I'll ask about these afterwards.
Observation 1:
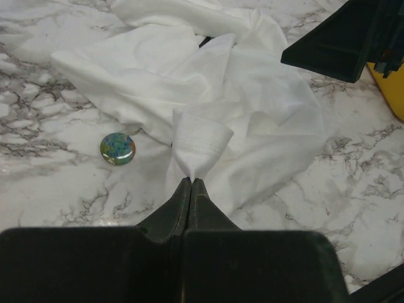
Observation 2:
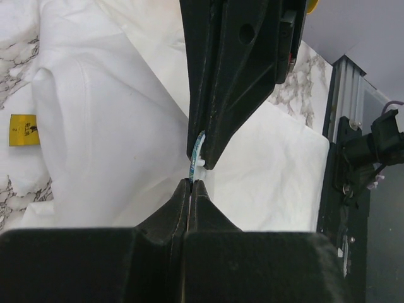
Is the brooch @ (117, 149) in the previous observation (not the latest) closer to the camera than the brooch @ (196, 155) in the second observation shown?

no

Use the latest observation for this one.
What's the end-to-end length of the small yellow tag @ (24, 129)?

about 0.036 m

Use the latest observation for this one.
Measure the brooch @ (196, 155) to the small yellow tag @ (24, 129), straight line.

about 0.234 m

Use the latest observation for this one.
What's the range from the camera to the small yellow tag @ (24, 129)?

about 0.275 m

